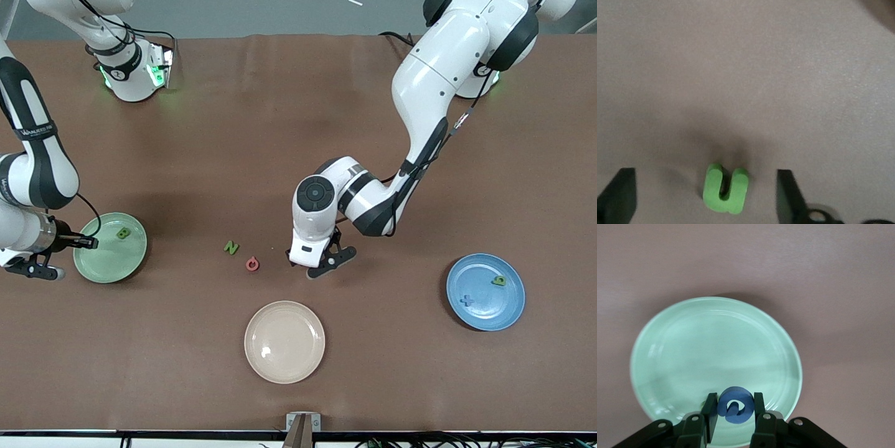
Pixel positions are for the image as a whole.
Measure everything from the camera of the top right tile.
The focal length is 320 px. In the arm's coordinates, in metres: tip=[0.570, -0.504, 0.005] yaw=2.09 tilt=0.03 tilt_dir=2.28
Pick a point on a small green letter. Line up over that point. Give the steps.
Small green letter: at (727, 187)
Where the gripper would land: (705, 192)
Error right in the picture ≈ 0.012 m
Error up in the picture ≈ -0.001 m
Picture right, in the arm's axes = (cos(yaw), sin(yaw)) = (cos(2.09), sin(2.09)) = (-0.496, 0.868)
Picture up, in the arm's axes = (-sin(yaw), cos(yaw)) = (-0.868, -0.496)
Move = error right × picture right + error up × picture up = 0.012 × (-0.496, 0.868) + (-0.001) × (-0.868, -0.496) = (-0.005, 0.011) m
Target = tip + move = (0.570, -0.504) + (-0.005, 0.011) = (0.565, -0.493) m
Length of the move = √((-0.005)² + 0.011²) = 0.012 m
Lined up to begin with (within 0.02 m)? 0.012 < 0.02, so yes
